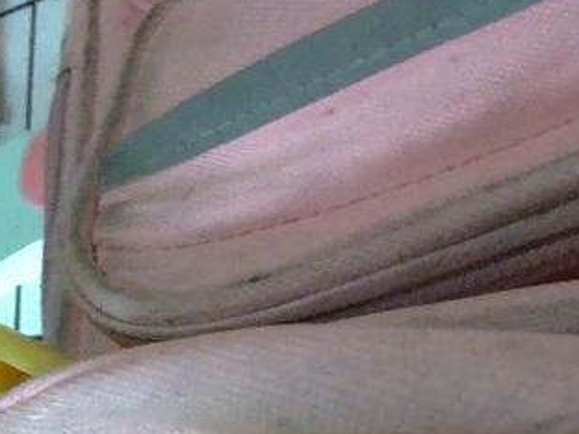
Q: The spot at pixel column 182, row 180: less than 22 cm from camera? True or false?
A: true
Q: The spot at pixel column 297, row 154: less than 30 cm from camera? True or false?
A: true
Q: The spot at pixel column 8, row 140: less than 90 cm from camera? True or false?
A: true
Q: The spot at pixel column 351, row 412: less than 10 cm from camera? True or false?
A: true
Q: The spot at pixel column 231, row 347: less than 6 cm from camera? True or false?
A: false
Q: The spot at pixel column 199, row 232: less than 5 cm from camera? True or false?
A: false
